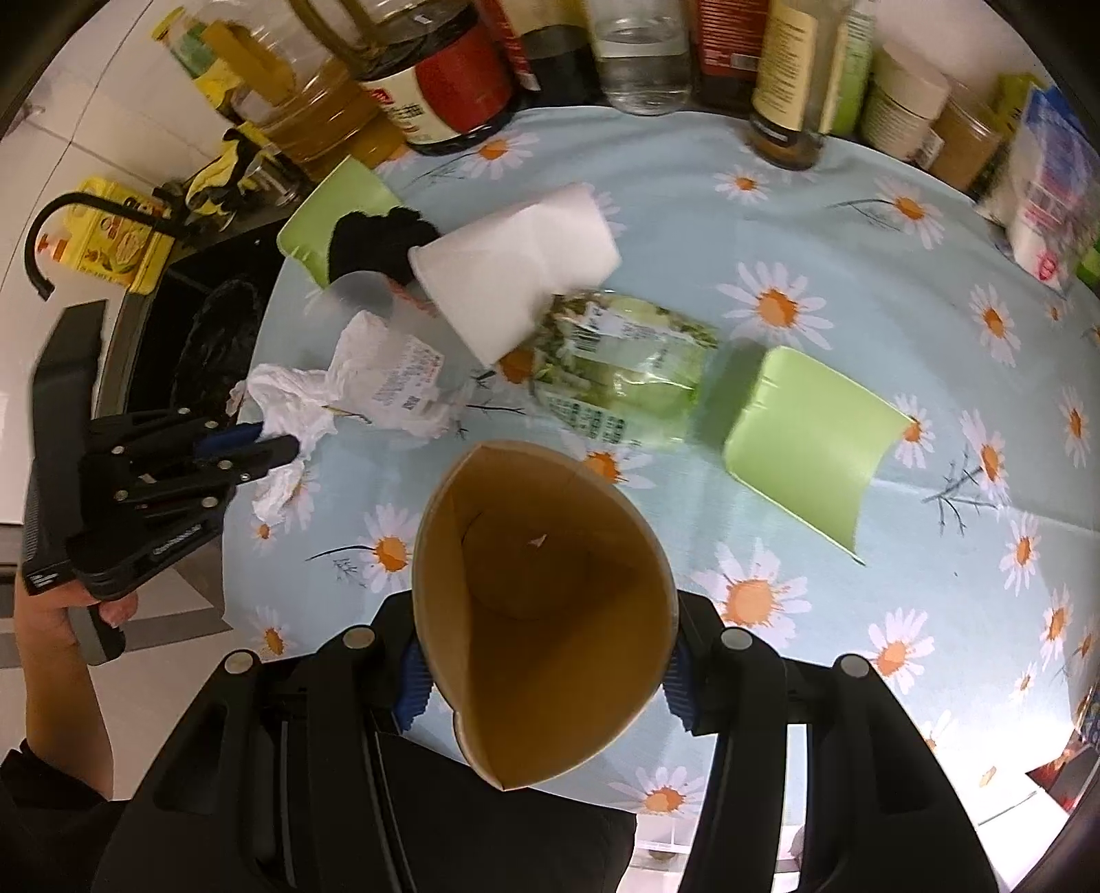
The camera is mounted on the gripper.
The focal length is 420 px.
1. From the green snack wrapper located at column 619, row 384, in which camera directions and by how much does the squashed brown paper cup located at column 542, row 605 lie? Left/right, up/down, forward/back please.
left by 34 mm, down by 76 mm, back by 73 mm
2. Is the green snack wrapper located at column 619, row 384 narrow enough to go between the gripper's fingers at their full opening of 41 mm? (yes/no)
no
